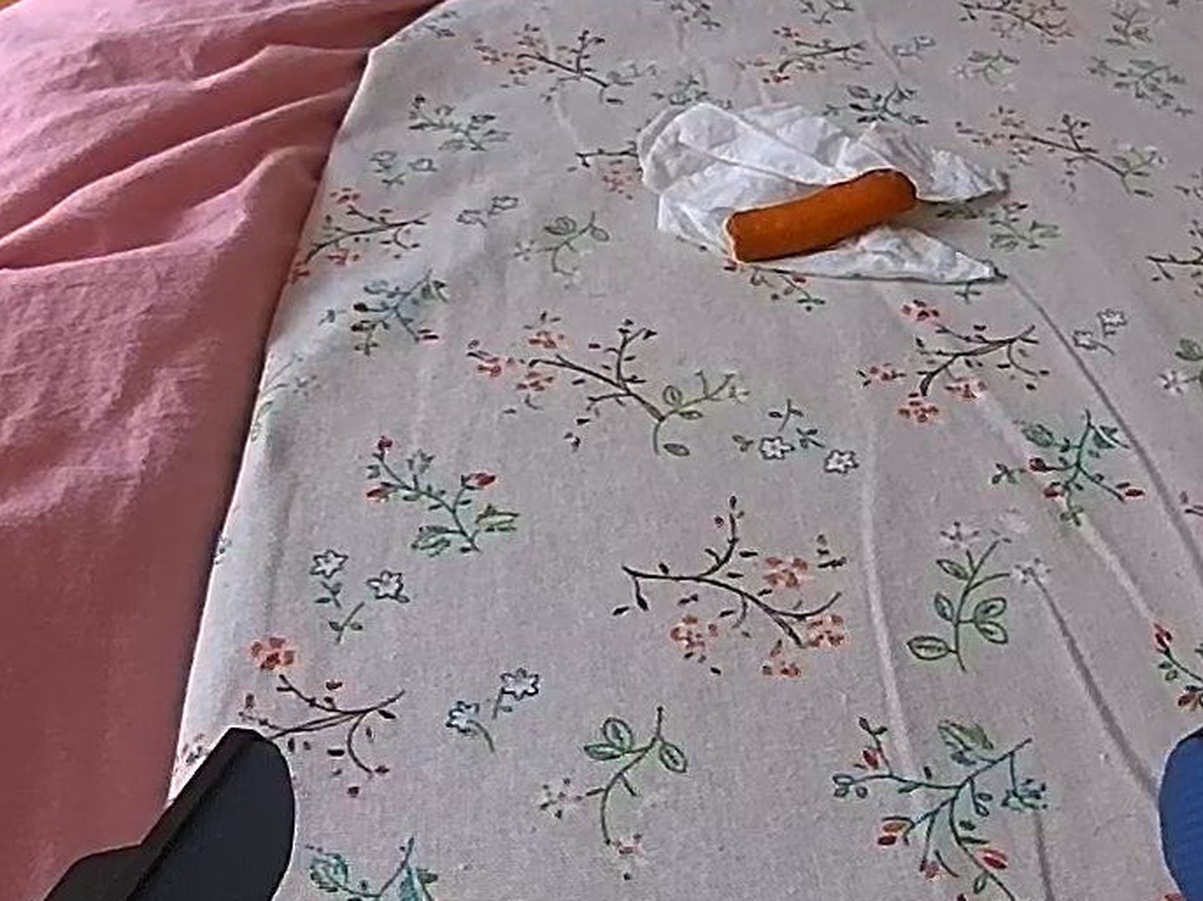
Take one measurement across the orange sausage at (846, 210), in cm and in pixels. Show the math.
True span ≈ 6.5 cm
Edges: (732, 246), (917, 189)
Span in the image = √((917 - 732)² + (246 - 189)²) = 194 px
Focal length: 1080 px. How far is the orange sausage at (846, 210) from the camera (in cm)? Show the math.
Distance from the camera = focal length · true span / span in the image = 1080 · 6.5 / 194 = 36.2 cm
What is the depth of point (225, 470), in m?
0.286
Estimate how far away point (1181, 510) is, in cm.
26.8
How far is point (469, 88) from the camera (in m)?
0.428
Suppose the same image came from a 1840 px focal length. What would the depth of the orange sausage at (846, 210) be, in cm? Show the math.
Distance from the camera = focal length · true span / span in the image = 1840 · 6.5 / 194 = 61.6 cm
